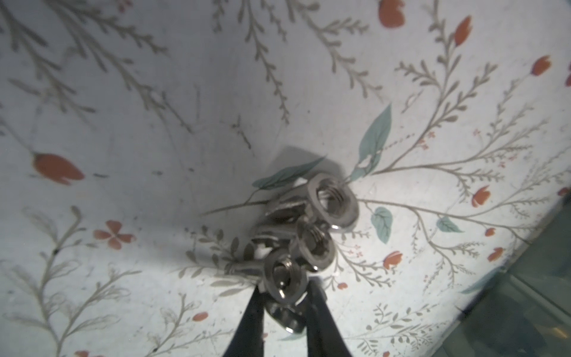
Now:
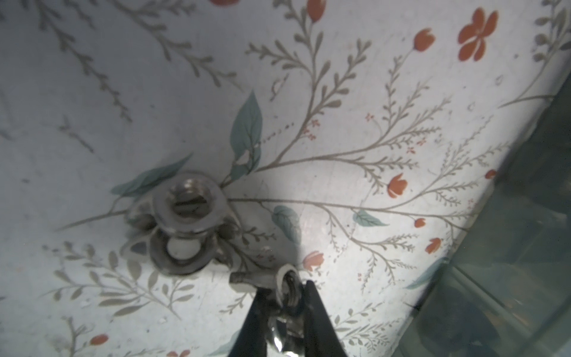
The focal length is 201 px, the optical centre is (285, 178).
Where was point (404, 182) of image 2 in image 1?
[488, 193]
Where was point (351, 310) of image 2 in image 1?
[409, 308]
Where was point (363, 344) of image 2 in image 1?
[410, 342]
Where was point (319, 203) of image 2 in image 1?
[413, 207]
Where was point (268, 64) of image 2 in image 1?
[410, 80]
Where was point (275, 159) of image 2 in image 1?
[390, 164]
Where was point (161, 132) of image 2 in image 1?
[308, 134]
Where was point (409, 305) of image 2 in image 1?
[459, 309]
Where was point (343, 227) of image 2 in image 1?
[426, 231]
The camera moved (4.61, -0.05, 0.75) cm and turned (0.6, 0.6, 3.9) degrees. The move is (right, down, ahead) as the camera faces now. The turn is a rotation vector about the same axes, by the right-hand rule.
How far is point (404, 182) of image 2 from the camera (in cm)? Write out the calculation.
Match in image 1: (488, 193)
Lens distortion: small
Without the rotation = (488, 193) rotated by (-0.6, -0.6, -3.9) degrees = (485, 181)
Shift in x = 485 - 404 = 81 px
Pixels from centre = 485 - 285 = 200 px
Depth = (focal length · move right - pixels from centre · move ahead) / shift = (201 · 4.61 - 200 · 0.75) / 81 = (926.61 - 150) / 81 = 776.61 / 81 = 9.6 cm
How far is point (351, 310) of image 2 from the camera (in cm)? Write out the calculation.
Match in image 1: (409, 308)
Lens distortion: small, but non-square pixels can throw off triangulation
Depth ≈ 12.8 cm
